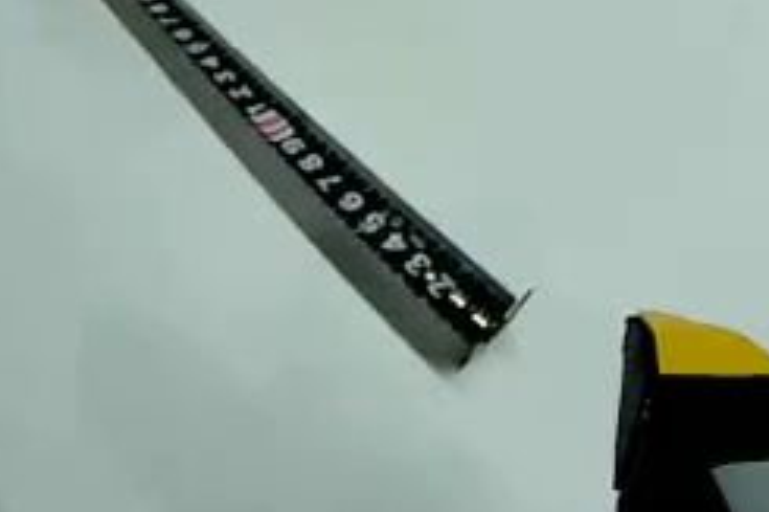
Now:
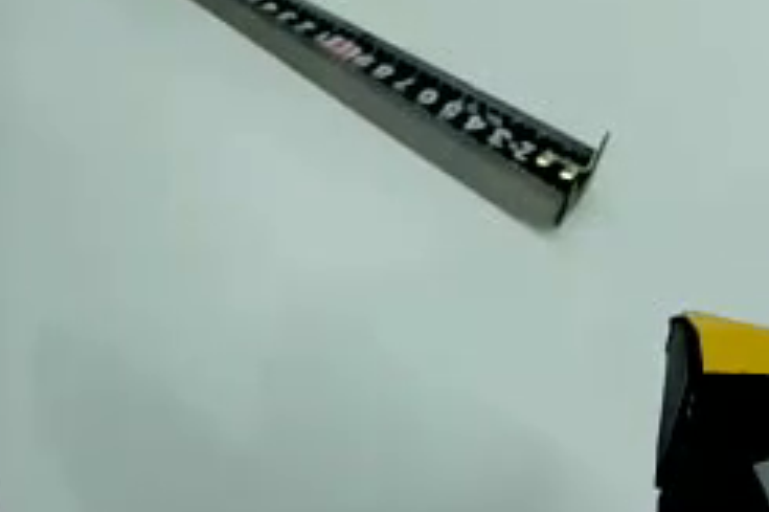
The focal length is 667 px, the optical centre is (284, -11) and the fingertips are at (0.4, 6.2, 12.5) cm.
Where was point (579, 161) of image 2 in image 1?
[496, 308]
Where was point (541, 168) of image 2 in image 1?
[454, 308]
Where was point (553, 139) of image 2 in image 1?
[474, 276]
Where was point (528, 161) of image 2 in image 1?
[442, 299]
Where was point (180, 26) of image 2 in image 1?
[119, 61]
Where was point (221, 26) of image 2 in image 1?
[158, 73]
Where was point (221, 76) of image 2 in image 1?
[152, 124]
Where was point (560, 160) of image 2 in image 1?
[475, 304]
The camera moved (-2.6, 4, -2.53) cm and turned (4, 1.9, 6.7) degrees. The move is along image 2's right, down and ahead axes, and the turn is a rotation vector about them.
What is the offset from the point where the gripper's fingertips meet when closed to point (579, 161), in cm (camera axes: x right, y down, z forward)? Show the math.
In image 1: (496, 308)
Lens distortion: too large to triangulate
Estimated depth ≈ 19.0 cm
Right of the camera ≈ 9.3 cm
Down from the camera ≈ 5.4 cm
Offset = (right, down, depth) − fingertips = (9.3, 5.4, 19.0) − (0.4, 6.2, 12.5) = (8.9, -0.8, 6.5) cm
Between the fingers? no
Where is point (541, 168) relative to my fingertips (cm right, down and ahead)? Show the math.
In image 1: (454, 308)
Lens distortion: too large to triangulate
Estimated depth ≈ 19.1 cm
Right of the camera ≈ 8.0 cm
Down from the camera ≈ 5.5 cm
Offset = (right, down, depth) − fingertips = (8.0, 5.5, 19.1) − (0.4, 6.2, 12.5) = (7.6, -0.7, 6.6) cm
Between the fingers? no
